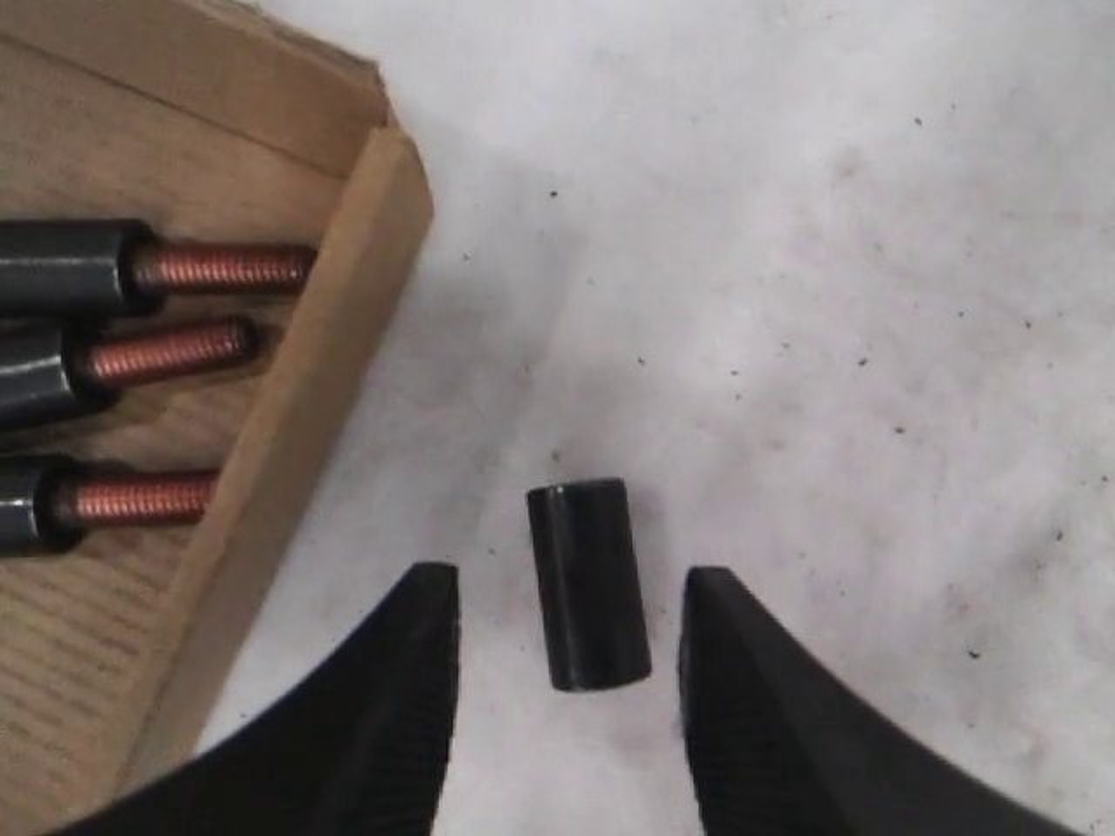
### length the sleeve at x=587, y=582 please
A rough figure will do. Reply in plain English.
My estimate is 3 centimeters.

